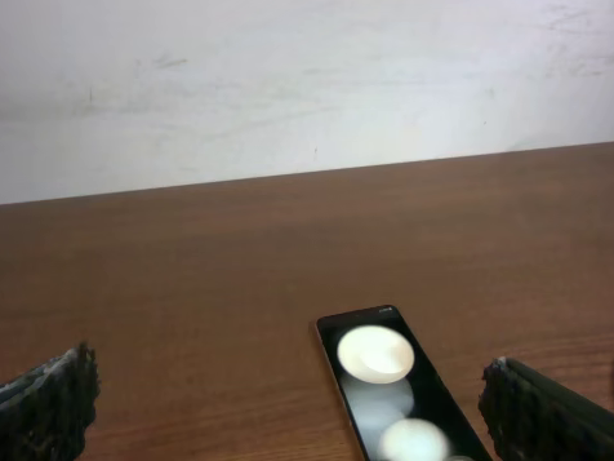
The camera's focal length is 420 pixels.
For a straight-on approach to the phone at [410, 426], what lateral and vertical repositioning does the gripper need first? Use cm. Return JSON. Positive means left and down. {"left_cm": -7.0, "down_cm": 15.2}
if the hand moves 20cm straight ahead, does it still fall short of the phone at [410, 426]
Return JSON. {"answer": false}
